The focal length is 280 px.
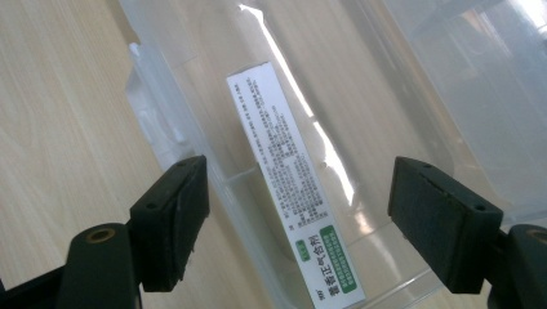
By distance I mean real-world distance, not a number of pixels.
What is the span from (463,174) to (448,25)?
14.5 cm

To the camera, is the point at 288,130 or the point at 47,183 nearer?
the point at 288,130

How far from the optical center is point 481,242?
6.8 cm

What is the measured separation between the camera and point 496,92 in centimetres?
26.5

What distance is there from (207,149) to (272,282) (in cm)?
7.9

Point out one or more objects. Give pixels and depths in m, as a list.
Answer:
- medicine box [293, 193]: 0.154 m

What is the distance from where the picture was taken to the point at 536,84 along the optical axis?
0.267 meters

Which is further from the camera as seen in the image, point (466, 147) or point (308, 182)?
point (466, 147)

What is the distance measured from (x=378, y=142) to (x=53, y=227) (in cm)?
29.6

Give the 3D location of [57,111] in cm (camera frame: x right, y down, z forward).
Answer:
(-19.4, -3.9, 25.0)

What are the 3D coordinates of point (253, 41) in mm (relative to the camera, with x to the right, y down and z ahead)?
(-18, -105, 262)

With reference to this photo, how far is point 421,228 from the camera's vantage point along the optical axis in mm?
86

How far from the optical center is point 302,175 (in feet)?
0.511

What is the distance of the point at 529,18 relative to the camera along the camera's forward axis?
273 mm

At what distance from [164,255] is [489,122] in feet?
1.001

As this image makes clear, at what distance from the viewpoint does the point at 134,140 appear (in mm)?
251

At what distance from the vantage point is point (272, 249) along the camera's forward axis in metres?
0.247

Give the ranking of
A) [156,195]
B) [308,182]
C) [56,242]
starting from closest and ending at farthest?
[156,195]
[308,182]
[56,242]
